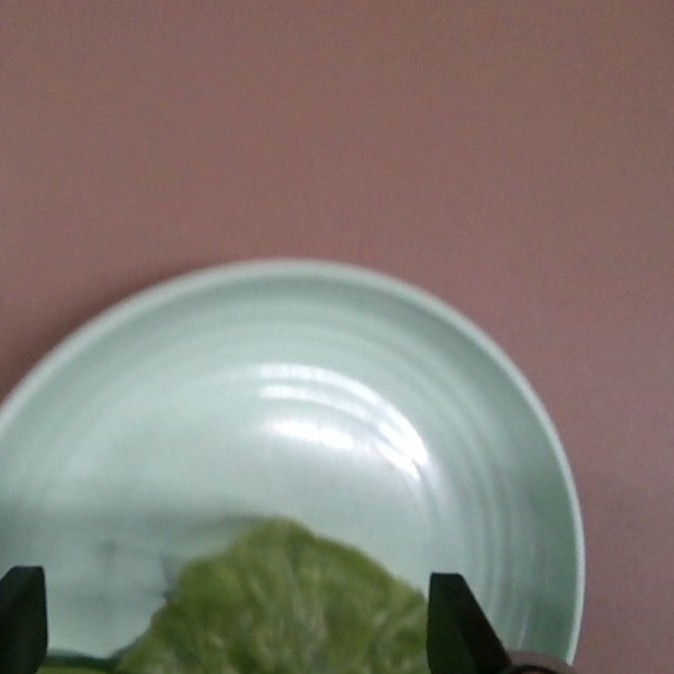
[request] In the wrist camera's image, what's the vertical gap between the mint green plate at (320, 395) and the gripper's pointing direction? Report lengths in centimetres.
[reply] 4.7 cm up
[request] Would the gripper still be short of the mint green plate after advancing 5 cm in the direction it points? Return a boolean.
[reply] false
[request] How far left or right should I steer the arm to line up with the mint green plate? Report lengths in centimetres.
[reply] 2.3 cm right
